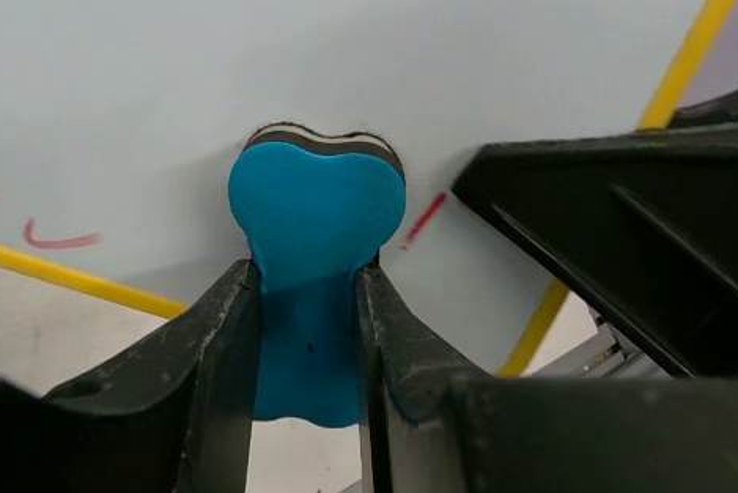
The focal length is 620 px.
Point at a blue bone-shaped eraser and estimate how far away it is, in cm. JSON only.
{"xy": [312, 194], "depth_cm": 13.0}
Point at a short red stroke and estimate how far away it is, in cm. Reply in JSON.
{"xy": [424, 218], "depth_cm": 14.9}
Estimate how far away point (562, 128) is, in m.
0.141
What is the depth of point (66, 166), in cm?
14.4
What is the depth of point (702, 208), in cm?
13.7
